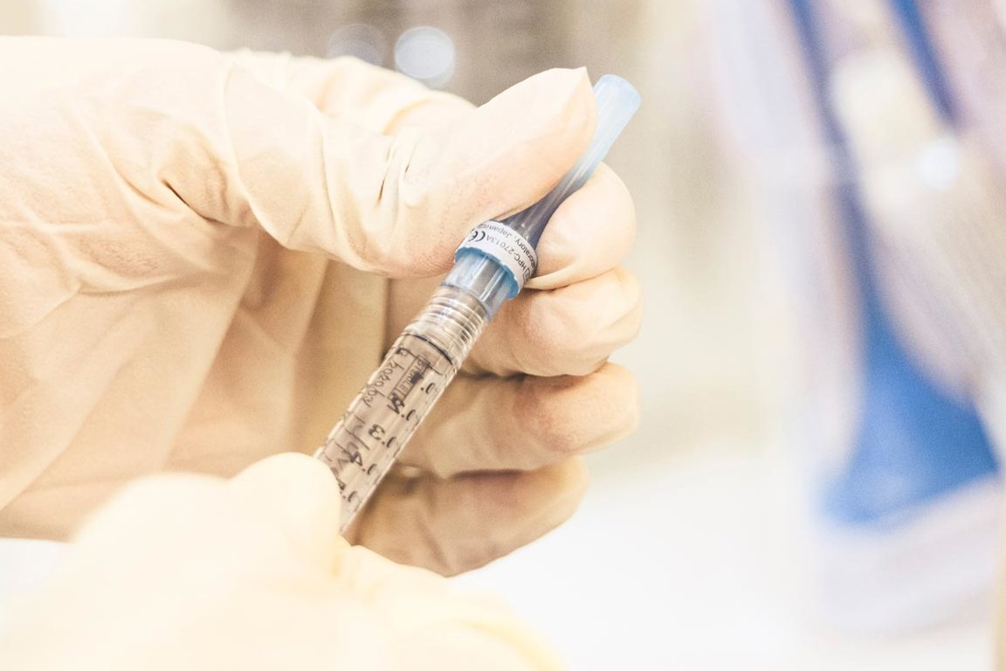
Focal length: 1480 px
The camera is separated from the syringe by 27.7 cm.
